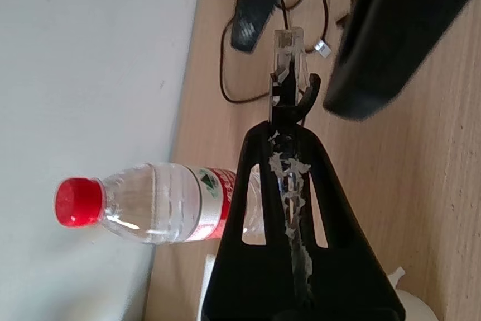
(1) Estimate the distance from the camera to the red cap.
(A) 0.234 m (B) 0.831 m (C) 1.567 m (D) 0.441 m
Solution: A
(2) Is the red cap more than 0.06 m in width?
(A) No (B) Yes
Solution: A
